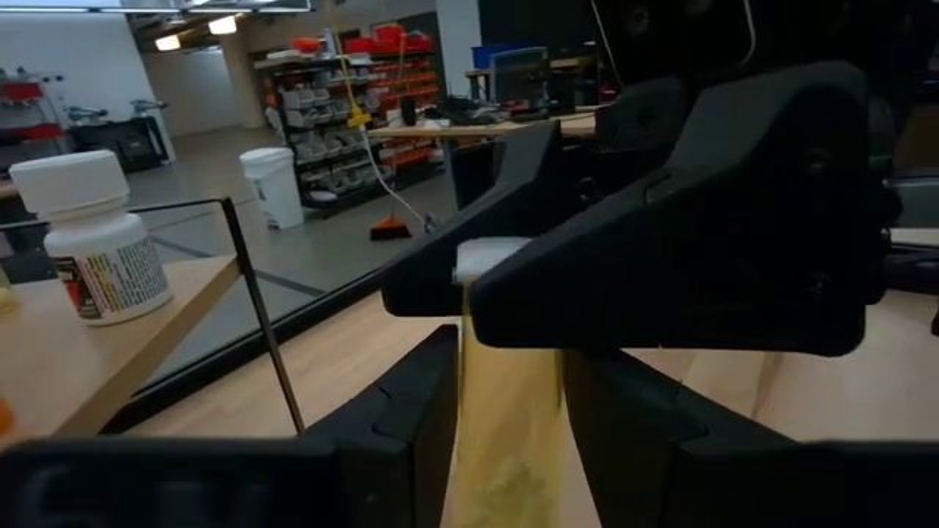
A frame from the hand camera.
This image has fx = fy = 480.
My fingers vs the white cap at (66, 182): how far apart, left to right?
Left: 155 mm
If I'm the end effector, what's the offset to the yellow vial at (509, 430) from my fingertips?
Left: 2 mm, down: 9 mm, back: 16 mm
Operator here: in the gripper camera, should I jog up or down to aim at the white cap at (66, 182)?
Up
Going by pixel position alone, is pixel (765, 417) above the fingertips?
No
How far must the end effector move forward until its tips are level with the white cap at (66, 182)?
71 mm
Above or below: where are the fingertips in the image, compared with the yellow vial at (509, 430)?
Above
